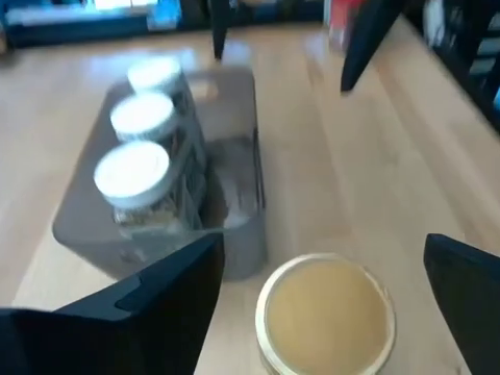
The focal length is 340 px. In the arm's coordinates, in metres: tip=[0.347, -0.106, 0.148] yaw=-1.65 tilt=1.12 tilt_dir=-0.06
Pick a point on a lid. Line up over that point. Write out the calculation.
Lid: at (131, 173)
Spot straight below the gripper: (313, 307)
Error right in the picture ≈ -0.102 m
Error up in the picture ≈ 0.083 m
Picture right, in the arm's axes = (cos(yaw), sin(yaw)) = (cos(-1.65), sin(-1.65)) = (-0.079, -0.997)
Picture up, in the arm's axes = (-sin(yaw), cos(yaw)) = (0.997, -0.079)
Move = error right × picture right + error up × picture up = -0.102 × (-0.079, -0.997) + 0.083 × (0.997, -0.079) = (0.091, 0.095) m
Goal = tip + move = (0.347, -0.106) + (0.091, 0.095) = (0.438, -0.011) m
Length of the move = √(0.091² + 0.095²) = 0.132 m
Lined up to begin with (within 0.02 m)? 0.132 ≥ 0.02, so no
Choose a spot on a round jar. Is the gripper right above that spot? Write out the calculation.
Round jar: at (146, 119)
Spot straight below the gripper: (313, 307)
Error right in the picture ≈ -0.106 m
Error up in the picture ≈ 0.135 m
Picture right, in the arm's axes = (cos(yaw), sin(yaw)) = (cos(-1.65), sin(-1.65)) = (-0.079, -0.997)
Picture up, in the arm's axes = (-sin(yaw), cos(yaw)) = (0.997, -0.079)
Move = error right × picture right + error up × picture up = -0.106 × (-0.079, -0.997) + 0.135 × (0.997, -0.079) = (0.143, 0.095) m
Goal = tip + move = (0.347, -0.106) + (0.143, 0.095) = (0.490, -0.011) m
Length of the move = √(0.143² + 0.095²) = 0.172 m
Lined up (within 0.02 m)? 0.172 ≥ 0.02, so no
